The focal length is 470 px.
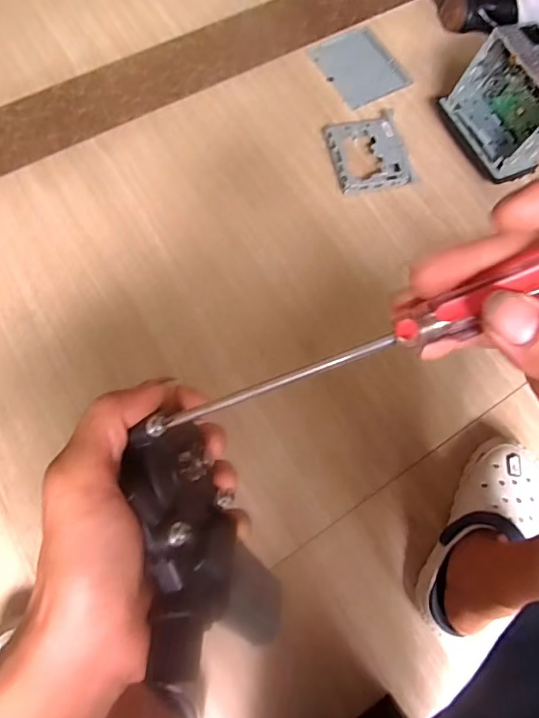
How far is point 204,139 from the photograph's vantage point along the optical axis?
0.845 m

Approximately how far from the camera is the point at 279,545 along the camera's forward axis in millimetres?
692

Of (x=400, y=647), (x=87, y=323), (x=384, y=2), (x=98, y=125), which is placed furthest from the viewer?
(x=384, y=2)

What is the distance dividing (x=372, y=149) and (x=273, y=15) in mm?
384

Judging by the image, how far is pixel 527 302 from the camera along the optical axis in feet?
0.546

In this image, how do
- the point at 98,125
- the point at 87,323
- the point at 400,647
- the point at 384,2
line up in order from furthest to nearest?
the point at 384,2, the point at 98,125, the point at 87,323, the point at 400,647

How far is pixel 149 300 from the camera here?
76.5cm

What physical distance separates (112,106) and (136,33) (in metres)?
0.187

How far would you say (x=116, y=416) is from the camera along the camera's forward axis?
0.689 feet

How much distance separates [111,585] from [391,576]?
0.591 meters

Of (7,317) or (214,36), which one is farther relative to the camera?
(214,36)

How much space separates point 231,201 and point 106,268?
24.6 cm

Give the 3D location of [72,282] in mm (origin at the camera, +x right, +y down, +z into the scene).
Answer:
(-326, -128, 770)

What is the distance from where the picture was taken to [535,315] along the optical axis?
16.5cm

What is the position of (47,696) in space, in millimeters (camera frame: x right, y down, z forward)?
(-82, 124, 186)

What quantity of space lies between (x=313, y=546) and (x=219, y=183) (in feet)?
2.030

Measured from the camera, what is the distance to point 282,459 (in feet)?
2.346

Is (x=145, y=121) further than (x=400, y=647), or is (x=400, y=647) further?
(x=145, y=121)

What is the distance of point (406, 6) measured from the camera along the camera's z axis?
93.1cm

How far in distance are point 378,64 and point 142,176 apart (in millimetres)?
534

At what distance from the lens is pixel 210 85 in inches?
34.65

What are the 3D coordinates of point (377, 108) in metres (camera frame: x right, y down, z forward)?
(0.214, -0.497, 0.877)

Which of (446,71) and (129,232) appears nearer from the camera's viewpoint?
(129,232)
